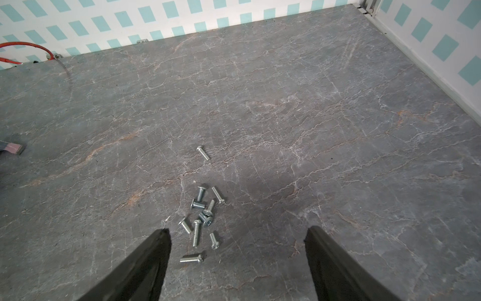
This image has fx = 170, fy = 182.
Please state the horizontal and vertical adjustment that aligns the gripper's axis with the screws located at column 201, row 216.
4.0cm left, 5.8cm down

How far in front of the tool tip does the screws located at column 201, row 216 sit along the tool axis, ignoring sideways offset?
6.9cm

